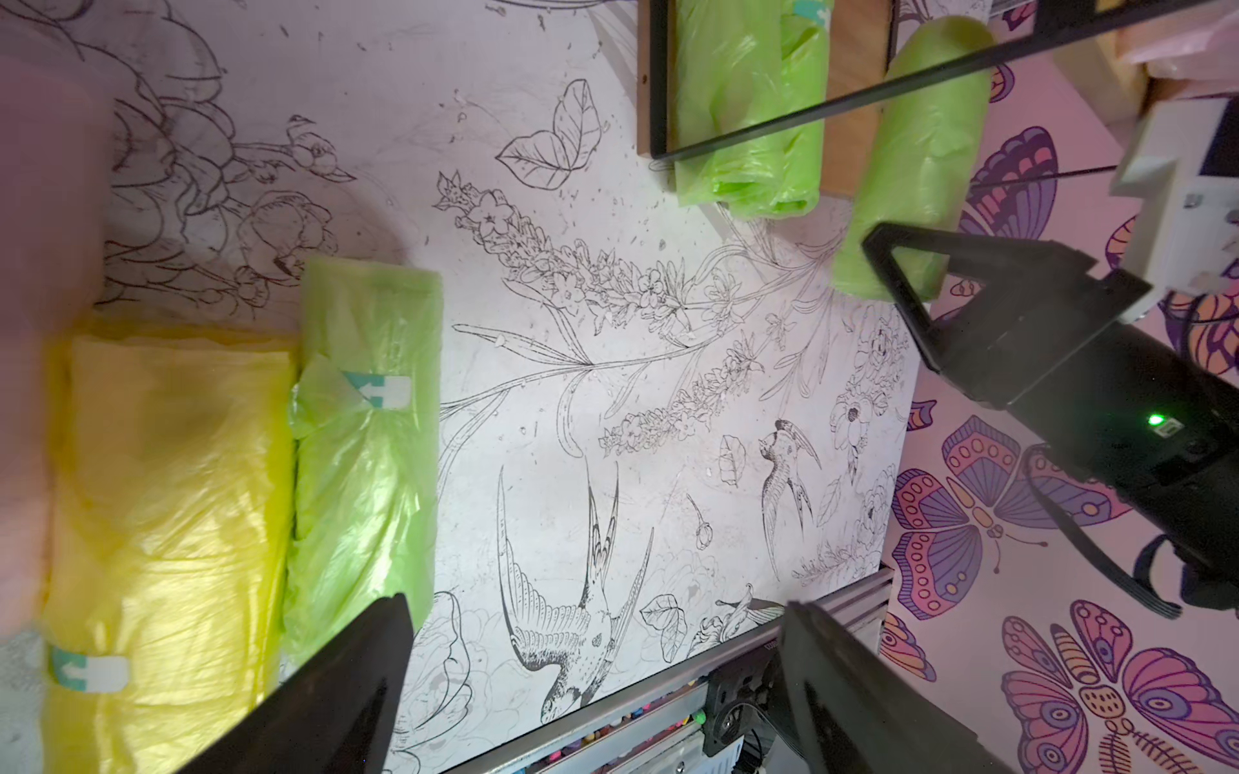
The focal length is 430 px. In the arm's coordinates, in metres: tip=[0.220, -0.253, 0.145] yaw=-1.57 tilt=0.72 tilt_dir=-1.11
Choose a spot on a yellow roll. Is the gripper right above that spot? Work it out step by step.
Yellow roll: at (174, 436)
Going straight down, the gripper lands at: (418, 455)
Error right in the picture ≈ -0.073 m
Error up in the picture ≈ 0.033 m
Picture right, in the arm's axes = (cos(yaw), sin(yaw)) = (cos(-1.57), sin(-1.57)) = (0.001, -1.000)
Picture up, in the arm's axes = (-sin(yaw), cos(yaw)) = (1.000, 0.001)
Move = error right * picture right + error up * picture up = -0.073 * (0.001, -1.000) + 0.033 * (1.000, 0.001) = (0.033, 0.073) m
New position = tip + move = (0.220, -0.253) + (0.033, 0.073) = (0.253, -0.180) m
Length of the move = sqrt(0.033^2 + 0.073^2) = 0.080 m
Lined up (within 0.02 m)? 0.080 >= 0.02, so no
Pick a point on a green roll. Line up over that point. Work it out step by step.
Green roll: at (923, 159)
Going straight down, the gripper lands at: (418, 455)
Error right in the picture ≈ 0.236 m
Error up in the picture ≈ 0.134 m
Picture right, in the arm's axes = (cos(yaw), sin(yaw)) = (cos(-1.57), sin(-1.57)) = (0.001, -1.000)
Picture up, in the arm's axes = (-sin(yaw), cos(yaw)) = (1.000, 0.001)
Move = error right * picture right + error up * picture up = 0.236 * (0.001, -1.000) + 0.134 * (1.000, 0.001) = (0.134, -0.236) m
New position = tip + move = (0.220, -0.253) + (0.134, -0.236) = (0.354, -0.489) m
Length of the move = sqrt(0.134^2 + (-0.236)^2) = 0.271 m
Lined up before the move (within 0.02 m)? 0.271 >= 0.02, so no
